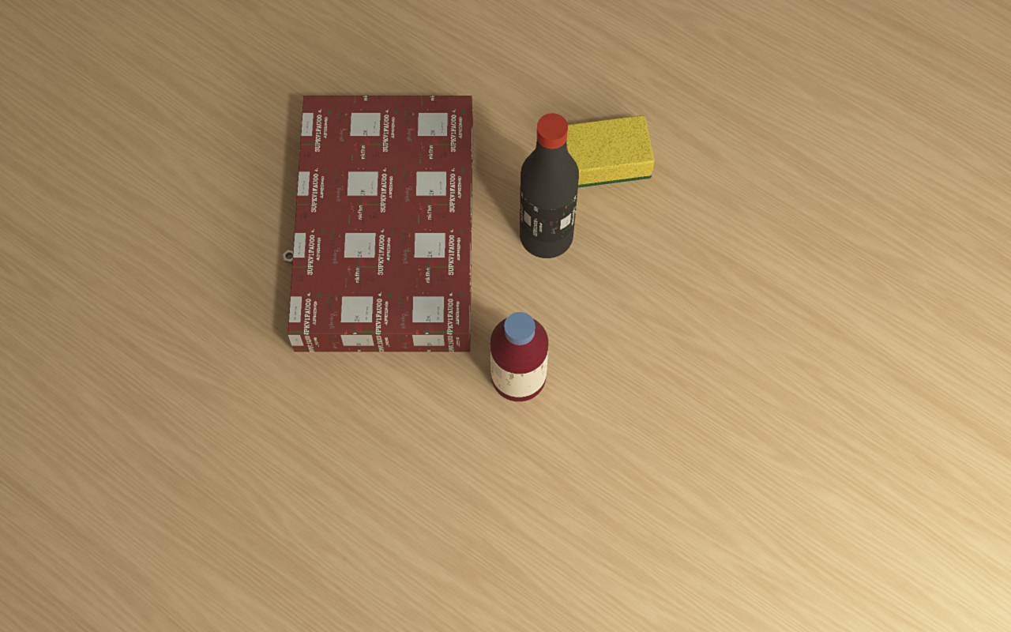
[request] Tell me the distance from the camera to the sponge @ x=611, y=150.
[reply] 1.60 m
[request] I'd like the distance from the camera to the box @ x=383, y=224.
[reply] 1.55 m
[request] The spot at x=322, y=81 is less than 4 m from camera, true?
[reply] yes
[request] Depth estimate for the bottle @ x=519, y=357, please.
[reply] 1.43 m
[request] Is the spot at x=381, y=268 in excess of 2 m from the lens?
[reply] no
[request] Need depth of the spot at x=576, y=272 from the camera.
[reply] 1.59 m
[request] Based on this photo, what's the distance between the bottle @ x=519, y=357 and the sponge @ x=611, y=150?
[reply] 0.30 m
